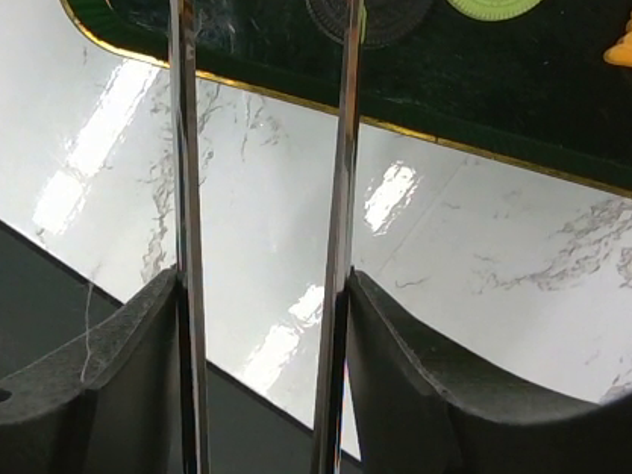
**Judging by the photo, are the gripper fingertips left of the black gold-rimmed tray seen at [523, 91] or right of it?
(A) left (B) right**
(A) left

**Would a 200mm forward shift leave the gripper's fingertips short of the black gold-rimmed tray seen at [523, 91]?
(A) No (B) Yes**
(A) No

